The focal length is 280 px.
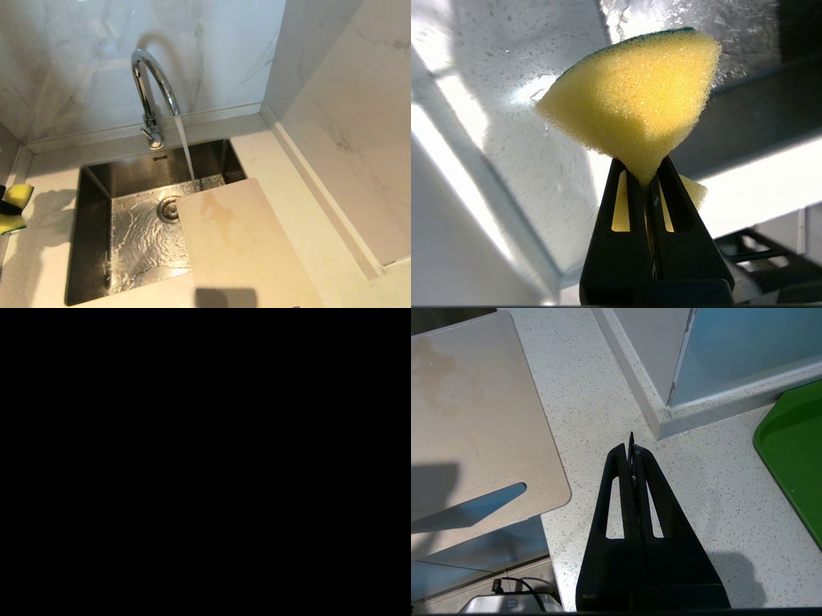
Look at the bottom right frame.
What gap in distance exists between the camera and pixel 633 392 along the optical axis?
0.402 m

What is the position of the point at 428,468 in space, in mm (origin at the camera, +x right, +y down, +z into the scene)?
(-243, 9, 342)

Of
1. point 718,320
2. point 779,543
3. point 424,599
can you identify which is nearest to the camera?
point 718,320

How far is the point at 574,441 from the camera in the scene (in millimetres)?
368

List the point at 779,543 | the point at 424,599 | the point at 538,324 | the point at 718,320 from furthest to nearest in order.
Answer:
the point at 424,599 > the point at 538,324 > the point at 779,543 > the point at 718,320

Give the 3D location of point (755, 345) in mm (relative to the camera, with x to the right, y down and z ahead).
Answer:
(154, -129, 309)

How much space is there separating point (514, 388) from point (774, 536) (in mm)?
392

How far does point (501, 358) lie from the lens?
1.385 ft

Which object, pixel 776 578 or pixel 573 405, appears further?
pixel 573 405

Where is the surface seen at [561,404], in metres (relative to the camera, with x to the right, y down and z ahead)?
(-0.080, -0.083, 0.394)

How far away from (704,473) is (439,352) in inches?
17.56

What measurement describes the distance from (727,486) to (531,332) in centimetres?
39.6

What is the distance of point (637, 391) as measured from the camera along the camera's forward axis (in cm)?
38.4

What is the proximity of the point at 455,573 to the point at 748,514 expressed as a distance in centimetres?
80.9

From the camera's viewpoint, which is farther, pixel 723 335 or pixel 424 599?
pixel 424 599

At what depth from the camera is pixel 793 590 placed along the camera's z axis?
11.58 inches

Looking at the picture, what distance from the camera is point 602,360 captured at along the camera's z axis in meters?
0.430

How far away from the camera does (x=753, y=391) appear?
36.8cm

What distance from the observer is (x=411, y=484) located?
33.3 cm

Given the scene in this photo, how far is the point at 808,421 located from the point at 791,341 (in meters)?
0.117

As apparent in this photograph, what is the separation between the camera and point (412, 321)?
0.604 metres

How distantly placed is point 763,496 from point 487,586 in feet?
3.523

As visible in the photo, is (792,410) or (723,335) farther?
(792,410)
